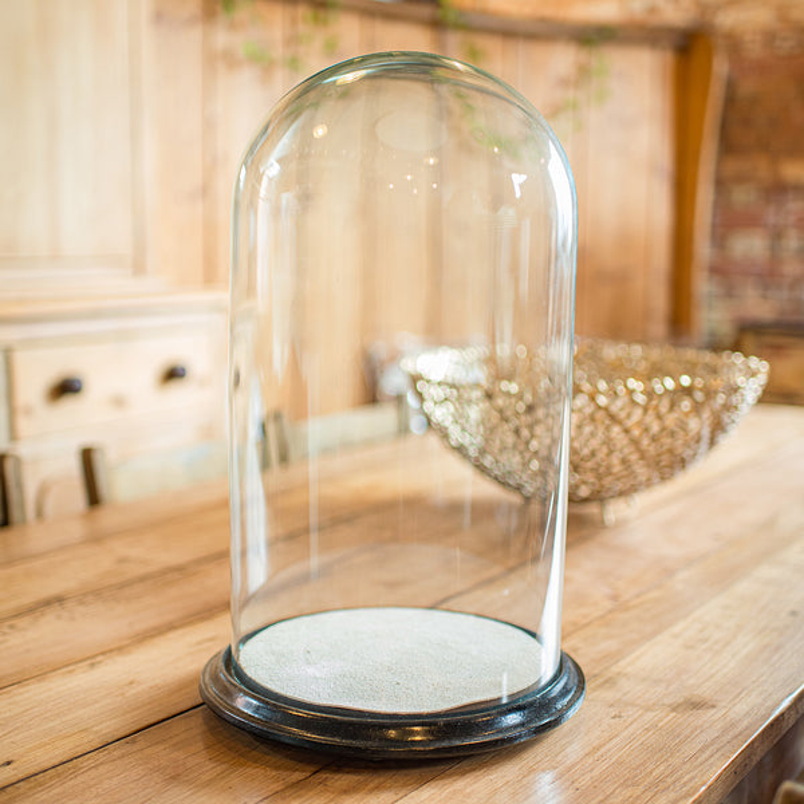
### The metallic beaded bowl at (607, 412), length end to end?
(a) 1 ft (b) 2 ft
a

### So how far is the metallic beaded bowl at (607, 412) from the round base at (390, 725)?
2 ft

### Pick the farther one: the metallic beaded bowl at (607, 412) or the round base at (390, 725).
(a) the metallic beaded bowl (b) the round base
a

